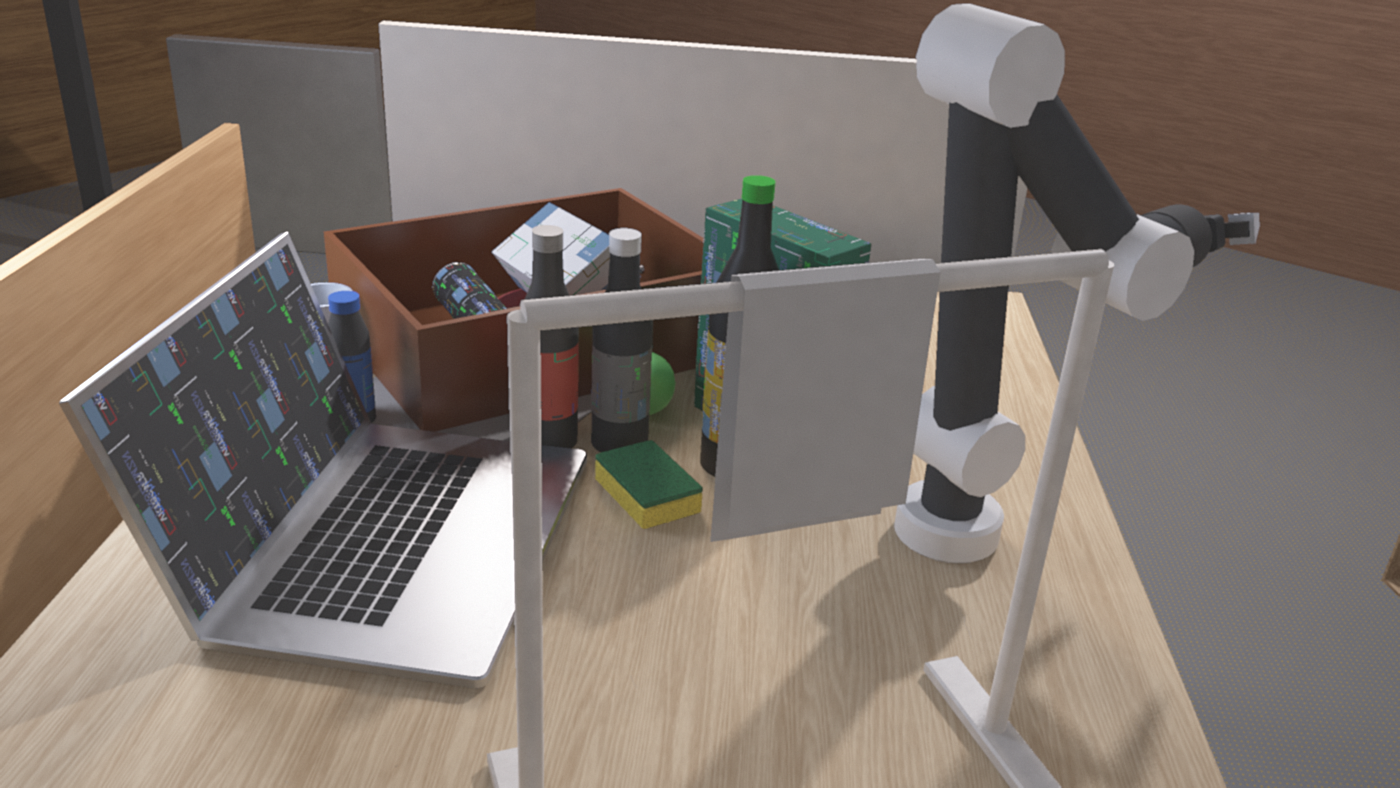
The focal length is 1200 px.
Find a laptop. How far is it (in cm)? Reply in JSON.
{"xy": [305, 491], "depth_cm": 110.4}
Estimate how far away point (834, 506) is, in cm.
72.4
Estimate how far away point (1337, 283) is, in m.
3.723
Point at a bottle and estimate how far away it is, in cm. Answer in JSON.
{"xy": [621, 358], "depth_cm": 117.8}
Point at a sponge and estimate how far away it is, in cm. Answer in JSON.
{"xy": [648, 484], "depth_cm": 113.4}
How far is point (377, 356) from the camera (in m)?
1.330
